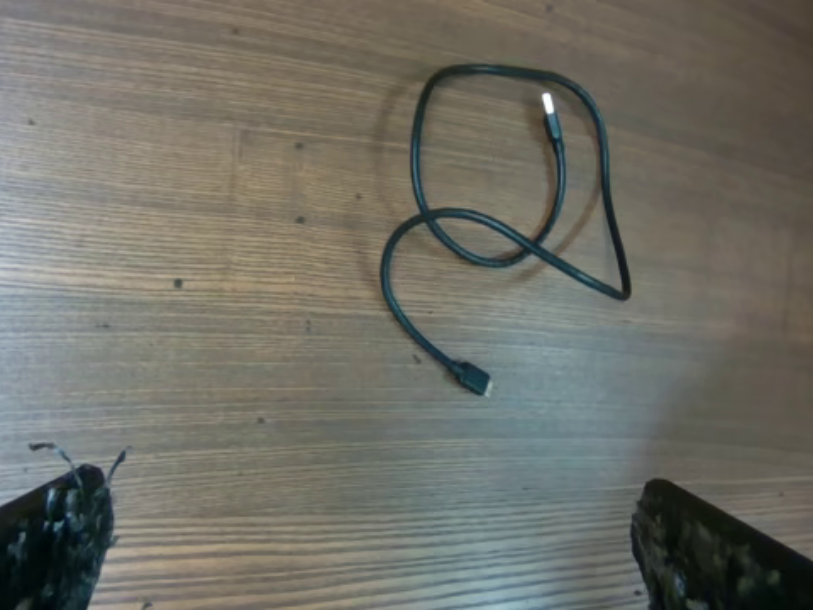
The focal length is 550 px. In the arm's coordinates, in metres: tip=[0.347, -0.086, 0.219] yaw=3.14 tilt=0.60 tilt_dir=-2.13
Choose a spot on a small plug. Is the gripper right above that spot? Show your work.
Small plug: pixel (475, 380)
Spot straight below the gripper: (241, 381)
Offset right in the picture ≈ 0.149 m
Offset up in the picture ≈ -0.003 m
Picture right, in the arm's axes = (cos(yaw), sin(yaw)) = (cos(3.14), sin(3.14)) = (-1.000, 0.002)
Picture up, in the arm's axes = (-sin(yaw), cos(yaw)) = (-0.002, -1.000)
Move = offset right × picture right + offset up × picture up = 0.149 × (-1.000, 0.002) + (-0.003) × (-0.002, -1.000) = (-0.149, 0.003) m
Goal = tip + move = (0.347, -0.086) + (-0.149, 0.003) = (0.198, -0.083) m
Distance to move = √((-0.149)² + 0.003²) = 0.149 m
Lined up (within 0.02 m)? 0.149 ≥ 0.02, so no
